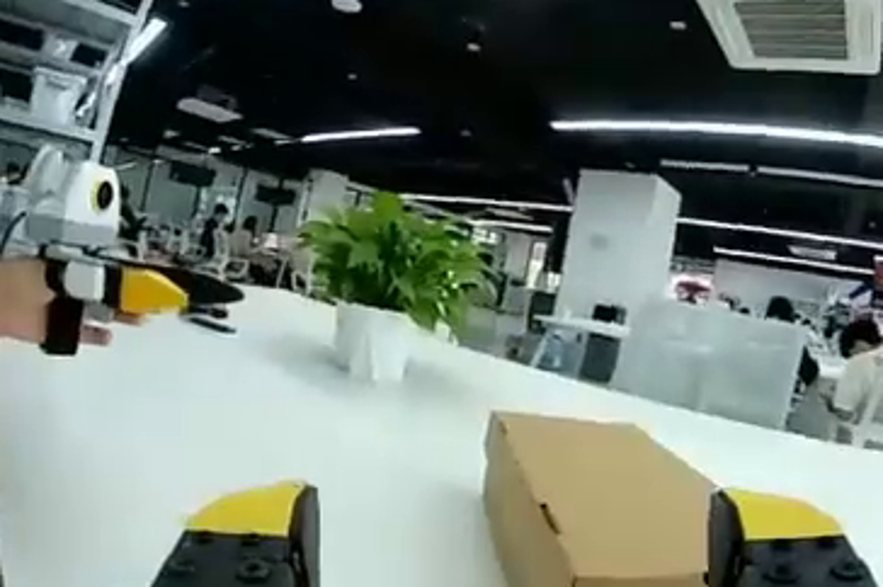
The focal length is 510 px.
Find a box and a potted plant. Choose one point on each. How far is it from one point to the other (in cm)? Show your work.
Box: pixel (597, 515), depth ~ 27.2 cm
Potted plant: pixel (399, 268), depth ~ 85.0 cm
Difference across the image ~ 26.4 cm
Depth difference = 85.0 - 27.2 = 57.8 cm
Straight-line distance = sqrt(difference across the image**2 + depth difference**2) = sqrt(26.4**2 + 57.8**2) = 63.5 cm
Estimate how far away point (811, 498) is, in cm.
55.3
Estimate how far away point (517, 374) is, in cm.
120.1
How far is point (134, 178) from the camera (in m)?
4.73
